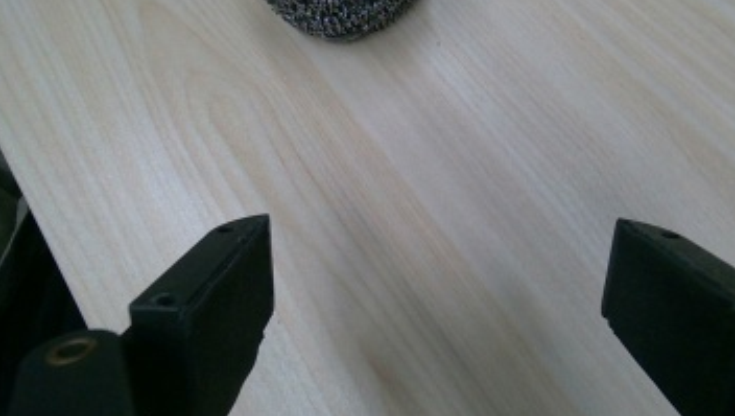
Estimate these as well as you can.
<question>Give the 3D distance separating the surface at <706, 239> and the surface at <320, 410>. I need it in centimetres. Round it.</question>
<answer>12cm.</answer>
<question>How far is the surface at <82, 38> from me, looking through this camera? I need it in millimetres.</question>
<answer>174mm.</answer>
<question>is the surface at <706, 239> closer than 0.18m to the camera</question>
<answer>Yes.</answer>
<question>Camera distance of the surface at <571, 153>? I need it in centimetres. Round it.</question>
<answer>14cm.</answer>
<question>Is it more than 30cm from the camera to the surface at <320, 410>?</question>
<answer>No.</answer>
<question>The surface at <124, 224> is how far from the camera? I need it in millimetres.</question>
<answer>154mm.</answer>
